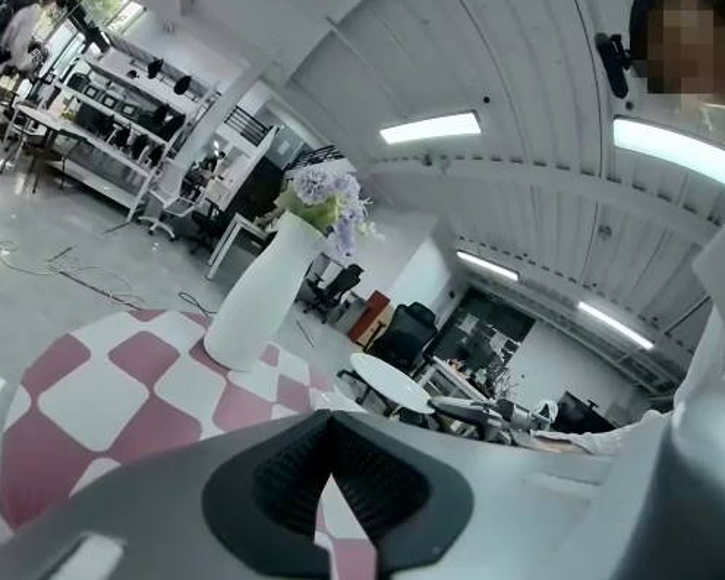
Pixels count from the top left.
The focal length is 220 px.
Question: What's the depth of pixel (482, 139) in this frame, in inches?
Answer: Looks like 78.3in.

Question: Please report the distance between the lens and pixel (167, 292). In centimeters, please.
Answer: Looks like 127.0cm.

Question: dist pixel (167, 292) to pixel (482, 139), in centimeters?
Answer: approx 321.2cm

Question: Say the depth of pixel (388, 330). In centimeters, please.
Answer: Pixel (388, 330) sits about 231.9cm away.

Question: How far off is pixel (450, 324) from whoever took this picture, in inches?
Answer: That's 210.1in.

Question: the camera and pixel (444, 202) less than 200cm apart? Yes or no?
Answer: no

